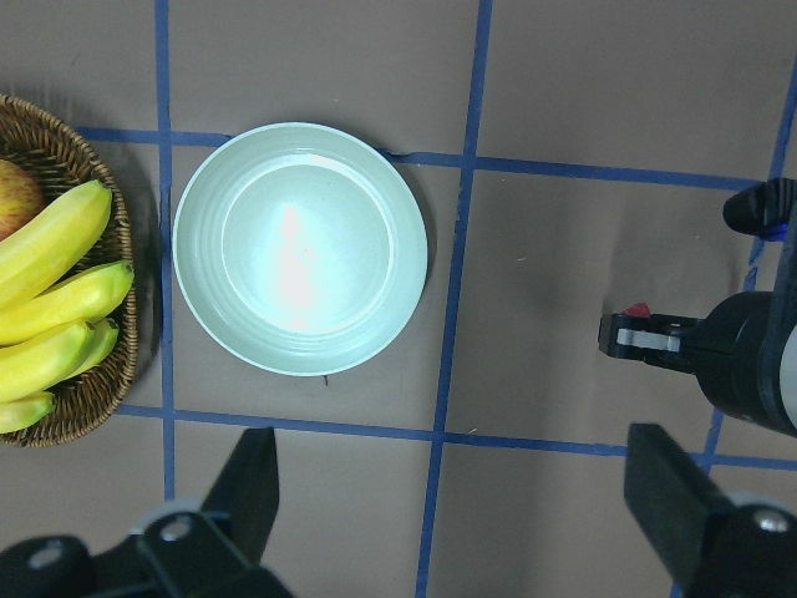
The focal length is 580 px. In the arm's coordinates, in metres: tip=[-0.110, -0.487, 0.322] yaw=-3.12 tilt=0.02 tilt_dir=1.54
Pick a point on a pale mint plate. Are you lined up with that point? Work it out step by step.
Pale mint plate: pixel (300, 239)
Where the gripper would land: (431, 257)
Offset right in the picture ~ -0.104 m
Offset up in the picture ~ 0.016 m
Picture right, in the arm's axes = (cos(yaw), sin(yaw)) = (cos(-3.12), sin(-3.12)) = (-1.000, -0.022)
Picture up, in the arm's axes = (-sin(yaw), cos(yaw)) = (0.022, -1.000)
Move = offset right * picture right + offset up * picture up = -0.104 * (-1.000, -0.022) + 0.016 * (0.022, -1.000) = (0.104, -0.014) m
New position = tip + move = (-0.110, -0.487) + (0.104, -0.014) = (-0.006, -0.501) m
Distance to move = sqrt(0.104**2 + (-0.014)**2) = 0.105 m
Lined up (within 0.02 m)? 0.105 >= 0.02, so no
